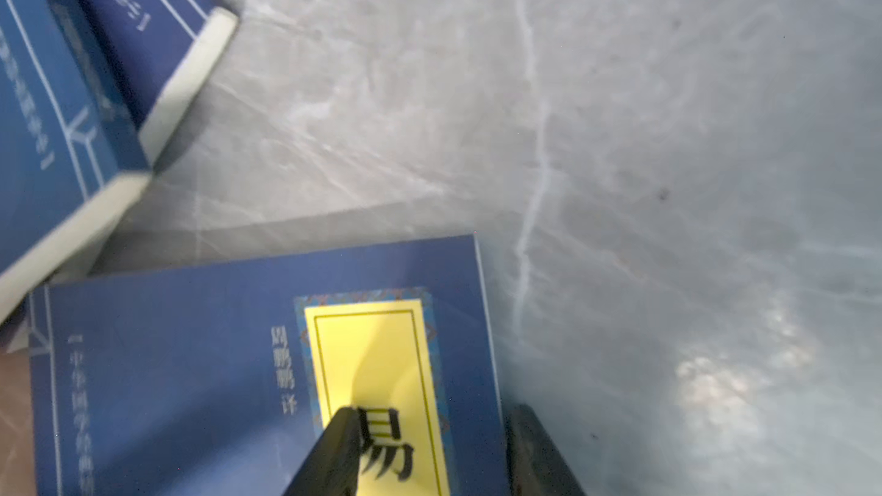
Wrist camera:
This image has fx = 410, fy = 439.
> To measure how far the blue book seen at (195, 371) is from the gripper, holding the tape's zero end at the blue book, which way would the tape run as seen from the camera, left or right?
right
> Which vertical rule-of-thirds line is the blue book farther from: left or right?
right
